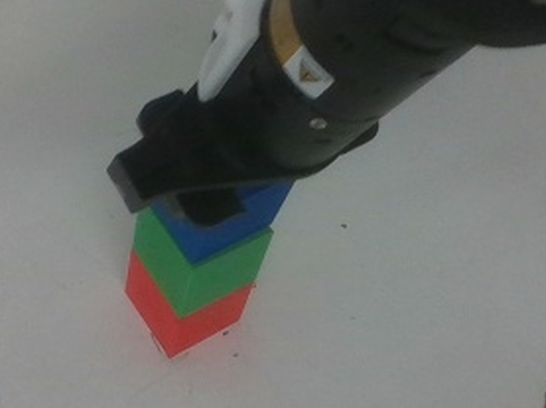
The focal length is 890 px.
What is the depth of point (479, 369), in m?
0.550
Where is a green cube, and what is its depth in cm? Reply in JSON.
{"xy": [209, 280], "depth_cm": 45.7}
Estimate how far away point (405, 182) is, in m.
0.626
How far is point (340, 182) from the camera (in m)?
0.615
